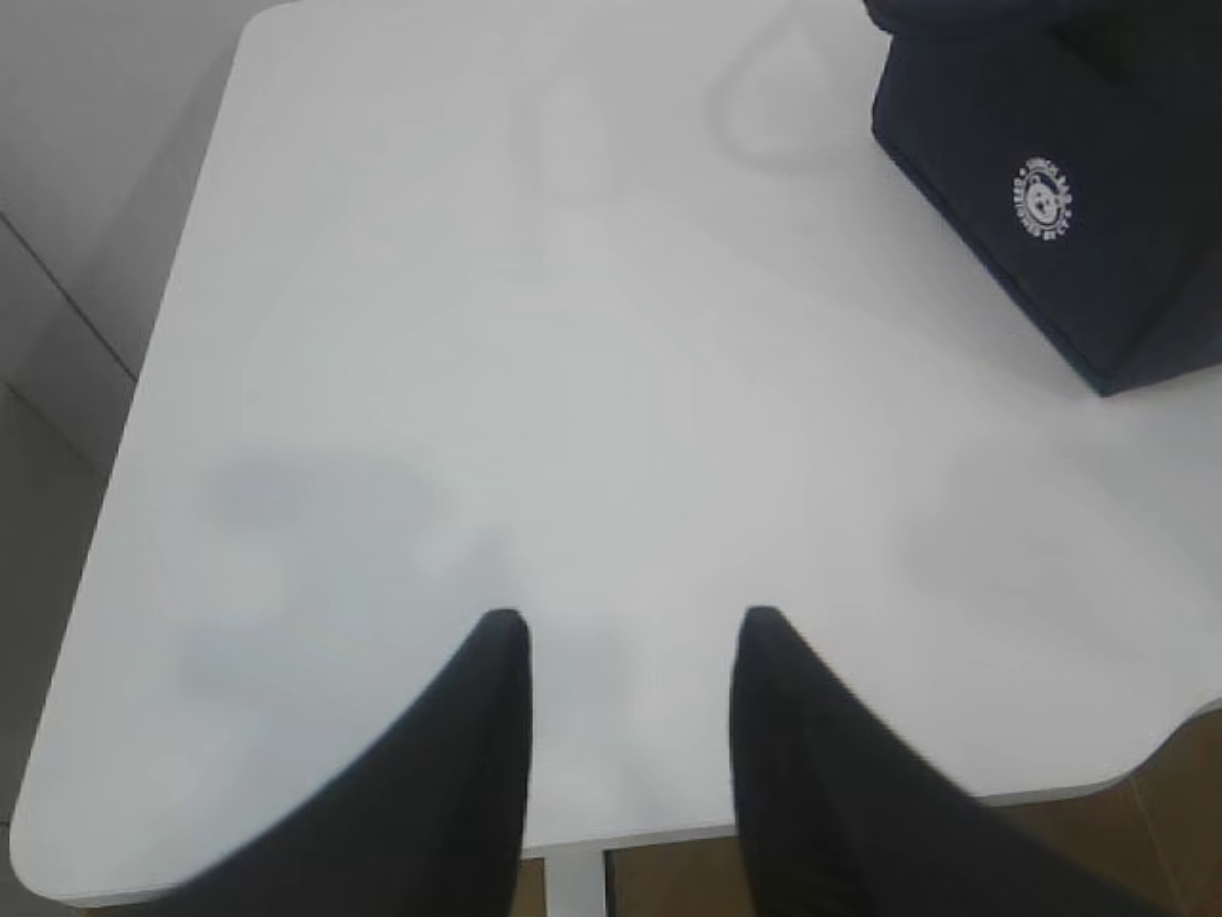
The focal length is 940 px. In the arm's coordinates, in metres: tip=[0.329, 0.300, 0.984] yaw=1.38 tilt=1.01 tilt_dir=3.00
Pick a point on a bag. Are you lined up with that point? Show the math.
Bag: pixel (1070, 172)
Where the gripper would land if lowered vertically: below the picture
Error right in the picture ~ 0.167 m
Error up in the picture ~ 0.263 m
Picture right, in the arm's axes = (cos(yaw), sin(yaw)) = (cos(1.38), sin(1.38)) = (0.190, 0.982)
Picture up, in the arm's axes = (-sin(yaw), cos(yaw)) = (-0.982, 0.190)
Move = error right * picture right + error up * picture up = 0.167 * (0.190, 0.982) + 0.263 * (-0.982, 0.190) = (-0.227, 0.214) m
Target = tip + move = (0.329, 0.300) + (-0.227, 0.214) = (0.102, 0.514) m
Distance to move = sqrt((-0.227)**2 + 0.214**2) = 0.312 m
Lined up (within 0.02 m)? 0.312 >= 0.02, so no
